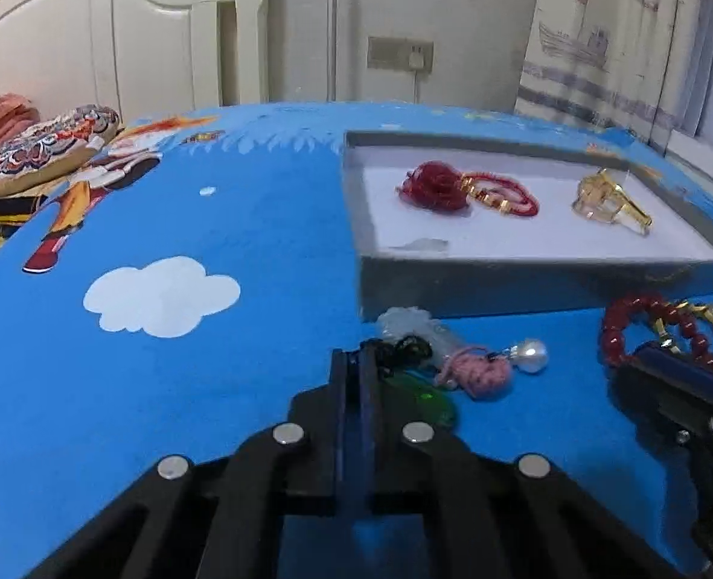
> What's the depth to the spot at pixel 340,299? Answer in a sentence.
In this image, the depth of the spot at pixel 340,299 is roughly 0.169 metres.
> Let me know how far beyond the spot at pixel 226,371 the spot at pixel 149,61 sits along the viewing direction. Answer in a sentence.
With the spot at pixel 226,371 set to zero depth, the spot at pixel 149,61 sits at 0.616 metres.
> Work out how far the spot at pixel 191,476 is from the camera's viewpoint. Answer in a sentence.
The spot at pixel 191,476 lies at roughly 0.063 metres from the camera.
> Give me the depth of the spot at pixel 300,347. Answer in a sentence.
The camera sees the spot at pixel 300,347 at a depth of 0.146 metres.
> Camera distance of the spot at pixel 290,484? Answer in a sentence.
From where the picture was taken, the spot at pixel 290,484 is about 0.068 metres away.
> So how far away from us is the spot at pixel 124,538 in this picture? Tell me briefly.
The depth of the spot at pixel 124,538 is 0.047 metres.
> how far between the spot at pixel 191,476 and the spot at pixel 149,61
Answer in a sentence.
The 3D distance between the spot at pixel 191,476 and the spot at pixel 149,61 comes to 1.081 metres.
